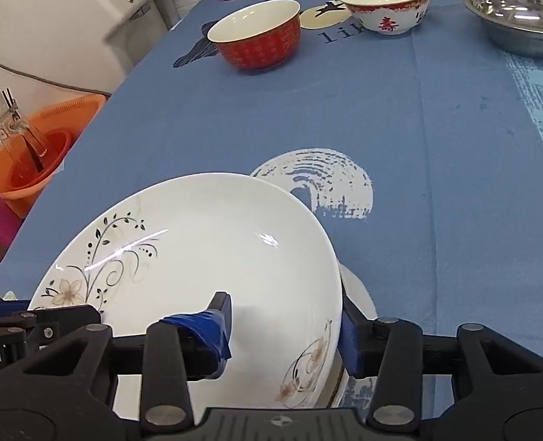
From the lens, the point at (492, 112) is about 27.0cm away.
In the real scene, the point at (87, 91) and the point at (421, 43) are separated by 68.4cm, point to point.
The depth of the point at (245, 227) is 18.1cm.
Comparing the point at (421, 43) and the point at (395, 286), the more distant object is the point at (421, 43).
The point at (4, 28) sits deeper in the scene than the point at (369, 259), by 38.5cm.
The distance between the lens and the point at (87, 91) is 74.4cm.
The distance of the point at (395, 286) from the point at (492, 112) is about 17.6cm.
The real-world distance between the point at (4, 28) and the point at (369, 259) is approximately 86.2cm.
